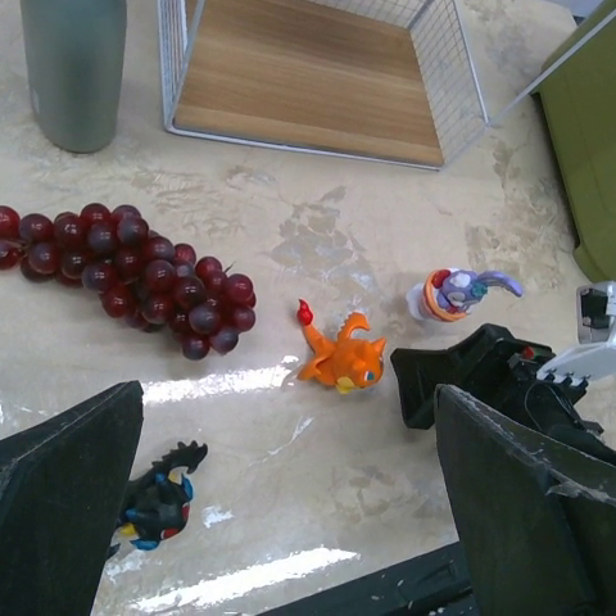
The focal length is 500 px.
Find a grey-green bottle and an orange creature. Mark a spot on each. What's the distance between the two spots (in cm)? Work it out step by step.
Grey-green bottle: at (72, 37), depth ~ 29.5 cm
Orange creature: at (347, 362), depth ~ 37.5 cm
Difference across the image ~ 26.3 cm
Depth difference = 37.5 - 29.5 = 8.0 cm
Straight-line distance = sqrt(difference across the image**2 + depth difference**2) = sqrt(26.3**2 + 8.0**2) = 27.5 cm
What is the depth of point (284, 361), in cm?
40.8
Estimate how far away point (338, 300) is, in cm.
44.9
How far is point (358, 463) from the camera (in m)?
0.407
